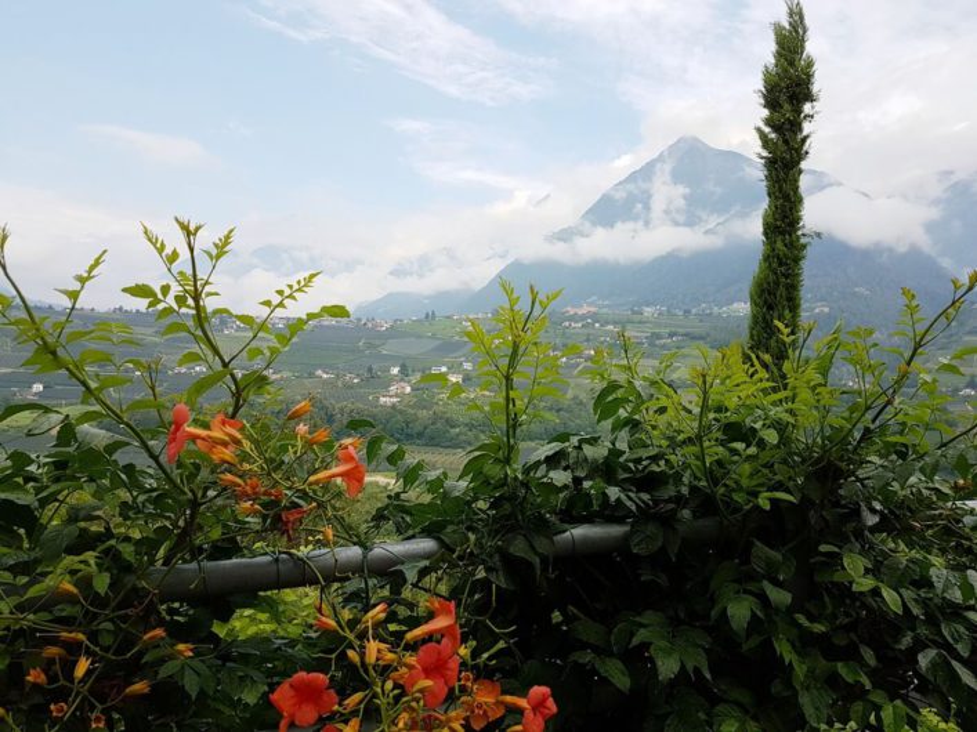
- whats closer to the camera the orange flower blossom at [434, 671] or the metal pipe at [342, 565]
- That's the orange flower blossom.
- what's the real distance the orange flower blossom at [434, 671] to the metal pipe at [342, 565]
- Around 20.7 centimeters, point to point.
